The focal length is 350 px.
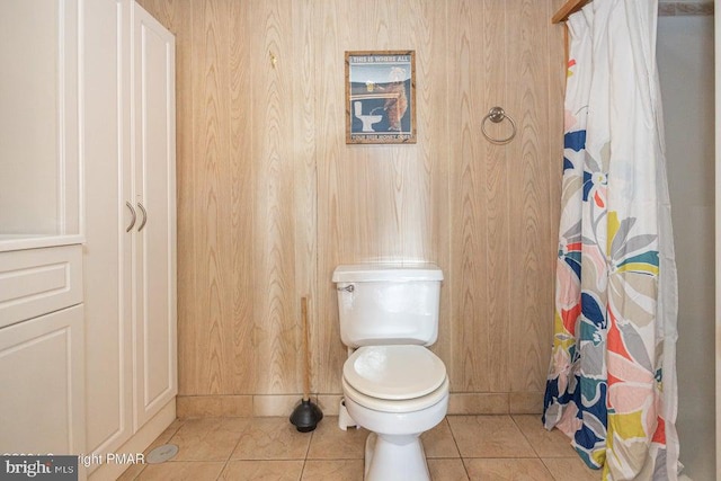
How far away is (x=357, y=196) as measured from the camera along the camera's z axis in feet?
5.91

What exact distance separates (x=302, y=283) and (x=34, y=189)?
1.08 m

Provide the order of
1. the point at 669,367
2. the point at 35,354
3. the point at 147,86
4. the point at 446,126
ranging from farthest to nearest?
the point at 446,126
the point at 147,86
the point at 669,367
the point at 35,354

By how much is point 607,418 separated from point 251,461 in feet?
4.73

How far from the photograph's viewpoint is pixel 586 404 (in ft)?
4.95

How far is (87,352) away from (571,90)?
225 centimetres

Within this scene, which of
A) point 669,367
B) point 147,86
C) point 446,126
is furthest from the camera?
point 446,126

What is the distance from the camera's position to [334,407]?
180 cm

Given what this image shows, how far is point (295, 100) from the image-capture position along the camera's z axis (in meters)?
1.80

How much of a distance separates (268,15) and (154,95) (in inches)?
27.7

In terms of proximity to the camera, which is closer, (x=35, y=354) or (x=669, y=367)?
(x=35, y=354)

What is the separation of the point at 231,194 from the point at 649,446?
2.04m

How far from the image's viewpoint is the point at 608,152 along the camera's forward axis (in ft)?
4.69

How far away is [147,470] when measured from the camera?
1.42 metres

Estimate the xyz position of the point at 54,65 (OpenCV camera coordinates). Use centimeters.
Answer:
(-98, -56, 113)

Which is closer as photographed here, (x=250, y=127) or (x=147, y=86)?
(x=147, y=86)

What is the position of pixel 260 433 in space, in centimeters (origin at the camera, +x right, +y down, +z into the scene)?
(-47, 91, 167)

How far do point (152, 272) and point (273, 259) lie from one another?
536 millimetres

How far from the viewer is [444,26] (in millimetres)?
1788

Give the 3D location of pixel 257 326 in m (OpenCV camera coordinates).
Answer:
(-0.53, 0.44, 1.82)

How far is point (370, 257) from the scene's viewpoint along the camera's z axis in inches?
71.0

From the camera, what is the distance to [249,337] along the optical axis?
1.82 m

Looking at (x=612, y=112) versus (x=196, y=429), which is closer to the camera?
(x=612, y=112)
